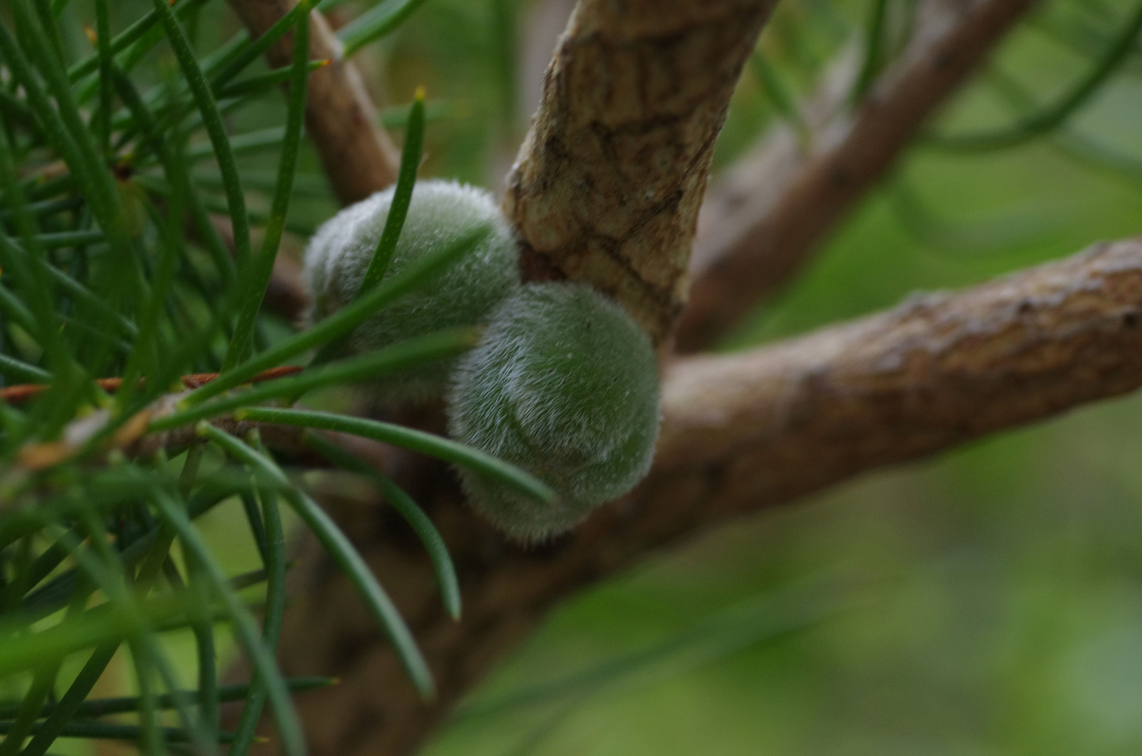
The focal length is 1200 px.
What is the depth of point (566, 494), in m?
0.071
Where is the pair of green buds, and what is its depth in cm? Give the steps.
Location: (521, 362)
Edge pixels: (356, 205), (630, 485)
Size in the image = √((630 - 356)² + (485 - 205)²) = 392 px
Physical size ≈ 2.3 cm
Distance = focal length · physical size / size in the image = 1200 · 2.3 / 392 = 7.0 cm
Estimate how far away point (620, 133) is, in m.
0.062
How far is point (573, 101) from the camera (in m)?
0.062
